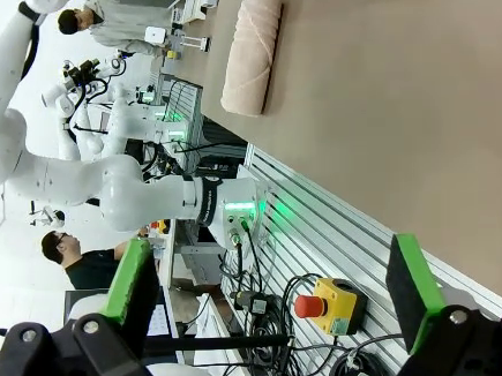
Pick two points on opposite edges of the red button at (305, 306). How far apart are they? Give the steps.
Physical span: about 4.7 cm
Opposite edges: (294, 306), (324, 306)
Apparent span = 324 - 294 = 30 px
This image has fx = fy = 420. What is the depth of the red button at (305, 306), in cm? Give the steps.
Distance = focal length * physical span / apparent span = 420 * 4.7 / 30 = 65.8 cm
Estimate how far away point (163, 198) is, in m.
0.957
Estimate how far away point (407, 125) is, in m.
0.390
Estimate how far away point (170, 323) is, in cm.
117.6
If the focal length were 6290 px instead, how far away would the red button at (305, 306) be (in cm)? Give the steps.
Distance = focal length * physical span / apparent span = 6290 * 4.7 / 30 = 985.4 cm
